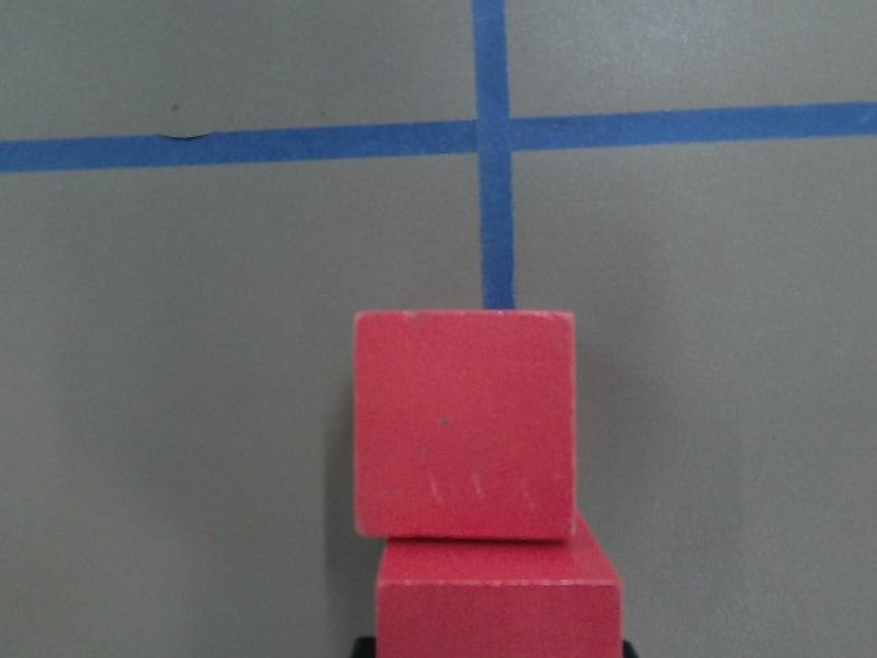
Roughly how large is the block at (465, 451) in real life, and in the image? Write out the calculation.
Actual size ≈ 5.1 cm
Edge pixels: (465, 311), (465, 538)
Size in the image = 538 - 311 = 227 px
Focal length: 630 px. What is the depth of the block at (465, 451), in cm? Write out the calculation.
Distance = focal length * actual size / size in the image = 630 * 5.1 / 227 = 14.2 cm
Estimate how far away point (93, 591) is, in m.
0.198
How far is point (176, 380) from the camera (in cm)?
19.8
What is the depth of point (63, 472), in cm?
19.9
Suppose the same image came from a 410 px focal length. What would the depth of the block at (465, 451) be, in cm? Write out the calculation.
Distance = focal length * actual size / size in the image = 410 * 5.1 / 227 = 9.2 cm
